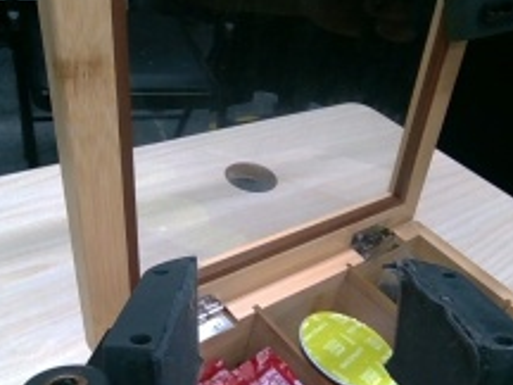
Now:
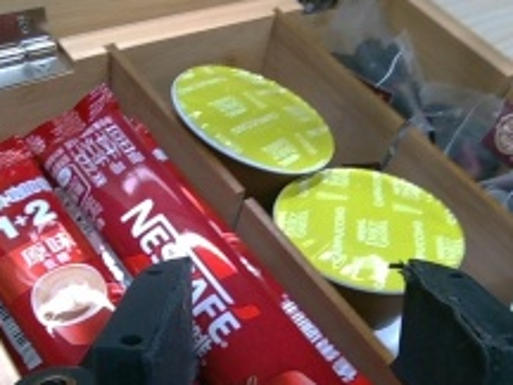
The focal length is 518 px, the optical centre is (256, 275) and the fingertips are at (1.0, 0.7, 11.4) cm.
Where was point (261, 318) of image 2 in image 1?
out of view
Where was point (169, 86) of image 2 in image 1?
[297, 335]
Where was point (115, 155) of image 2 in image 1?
out of view
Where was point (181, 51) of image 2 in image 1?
[295, 301]
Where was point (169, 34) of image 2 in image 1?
[288, 293]
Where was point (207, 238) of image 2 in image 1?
out of view
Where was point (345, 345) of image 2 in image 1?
out of view
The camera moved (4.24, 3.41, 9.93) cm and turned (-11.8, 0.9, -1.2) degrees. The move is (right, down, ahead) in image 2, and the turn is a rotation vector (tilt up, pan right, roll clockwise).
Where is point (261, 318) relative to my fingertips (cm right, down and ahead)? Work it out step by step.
Match in image 1: out of view, so can't triangulate
Estimated depth ~ 10.9 cm
Right of the camera = (x - centre x) * depth / focal length = (261 - 256) * 10.9 / 518 = 0.1 cm
Down from the camera = (y - centre y) * depth / focal length = (318 - 275) * 10.9 / 518 = 0.9 cm
Offset = (right, down, depth) - fingertips = (0.1, 0.9, 10.9) - (1.0, 0.7, 11.4) = (-0.9, 0.2, -0.5) cm
Between the fingers? yes
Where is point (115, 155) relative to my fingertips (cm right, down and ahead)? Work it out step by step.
Match in image 1: out of view, so can't triangulate
Estimated depth ~ 12.8 cm
Right of the camera = (x - centre x) * depth / focal length = (115 - 256) * 12.8 / 518 = -3.5 cm
Down from the camera = (y - centre y) * depth / focal length = (155 - 275) * 12.8 / 518 = -3.0 cm
Offset = (right, down, depth) - fingertips = (-3.5, -3.0, 12.8) - (1.0, 0.7, 11.4) = (-4.5, -3.7, 1.4) cm
Between the fingers? no
